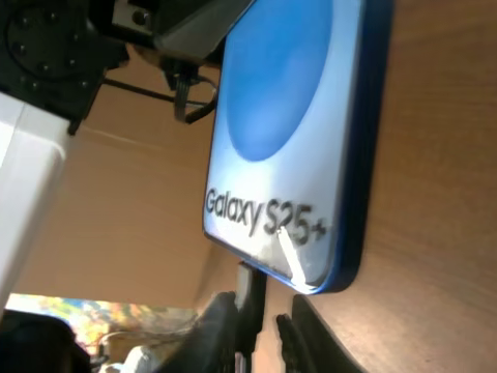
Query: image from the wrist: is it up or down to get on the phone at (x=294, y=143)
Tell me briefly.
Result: Needs to go up.
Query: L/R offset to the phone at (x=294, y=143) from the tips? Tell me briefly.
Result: Probably 0.007 m to the right.
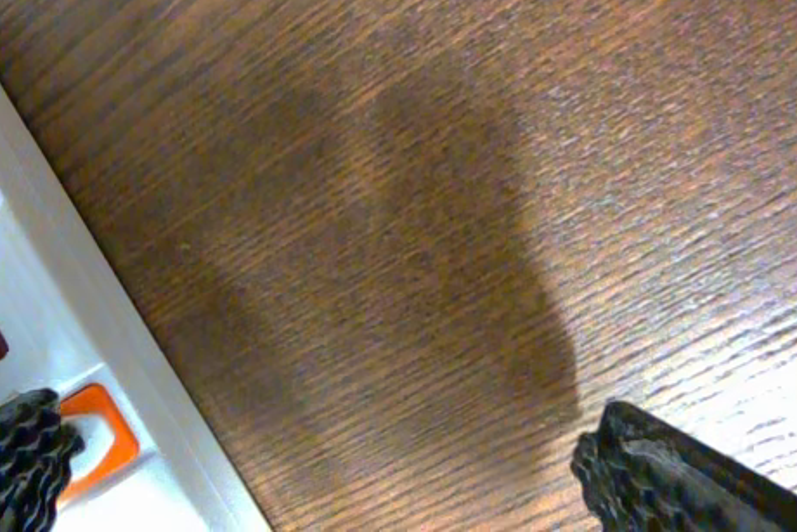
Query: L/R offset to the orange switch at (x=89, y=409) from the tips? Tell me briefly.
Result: Probably 0.044 m to the left.
